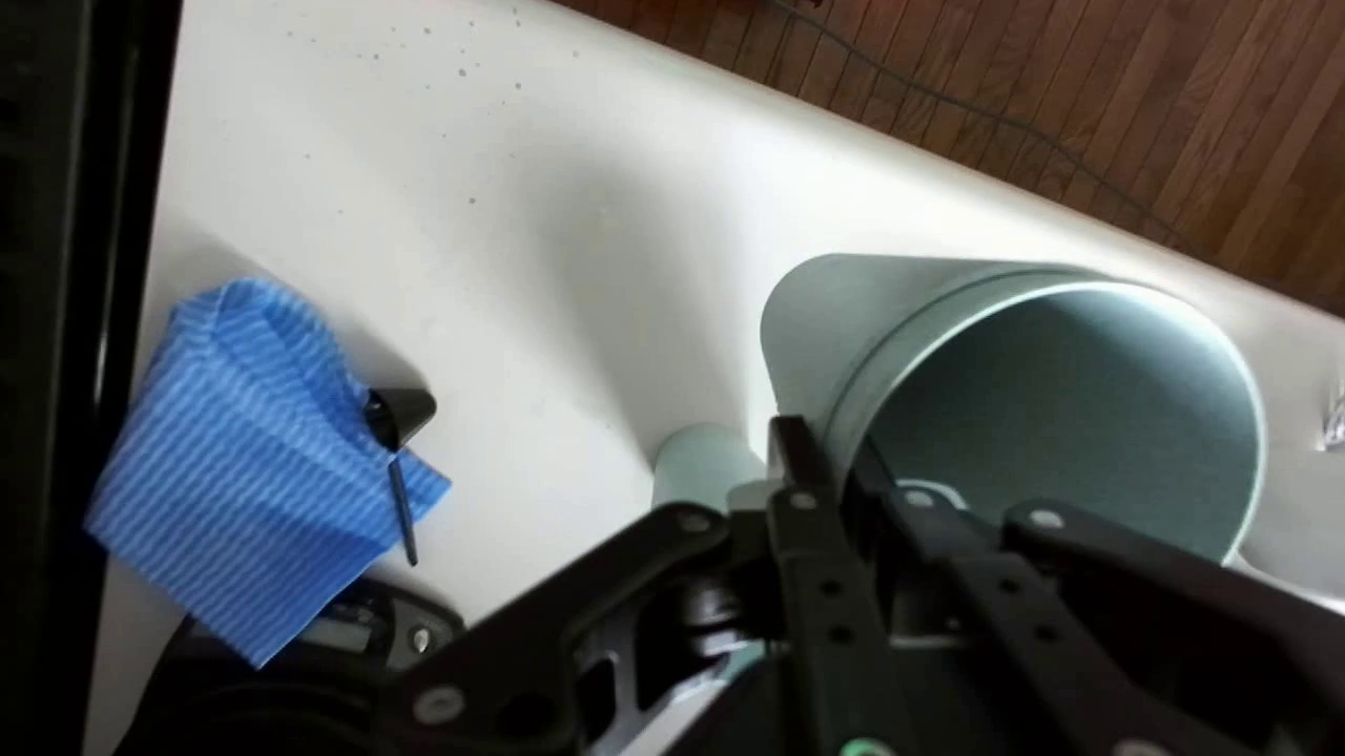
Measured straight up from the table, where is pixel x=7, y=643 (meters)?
0.028
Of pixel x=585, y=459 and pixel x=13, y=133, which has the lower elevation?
pixel x=585, y=459
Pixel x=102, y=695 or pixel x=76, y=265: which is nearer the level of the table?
pixel x=102, y=695
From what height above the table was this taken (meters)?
0.390
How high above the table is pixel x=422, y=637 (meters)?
0.026
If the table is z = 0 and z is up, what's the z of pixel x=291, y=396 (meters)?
0.022
